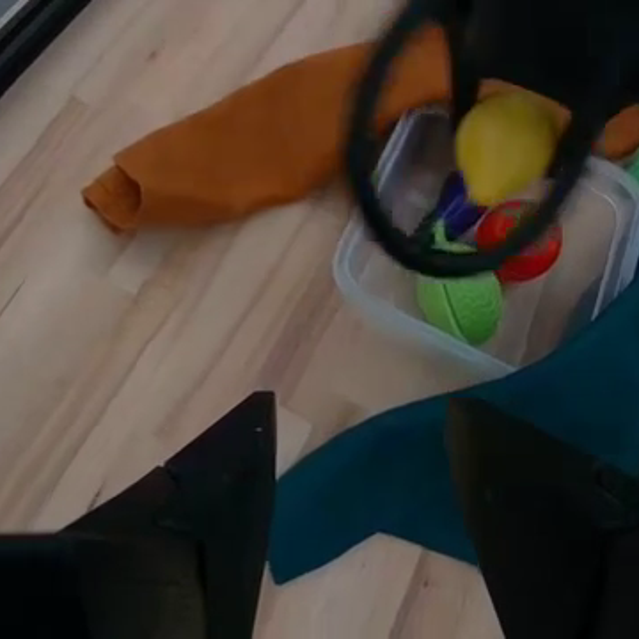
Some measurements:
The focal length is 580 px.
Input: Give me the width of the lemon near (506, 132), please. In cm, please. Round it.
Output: 4 centimetres
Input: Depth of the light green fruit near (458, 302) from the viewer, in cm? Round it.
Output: 35 centimetres
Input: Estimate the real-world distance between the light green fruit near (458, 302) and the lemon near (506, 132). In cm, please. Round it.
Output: 12 centimetres
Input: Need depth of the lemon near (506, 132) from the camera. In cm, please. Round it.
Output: 26 centimetres
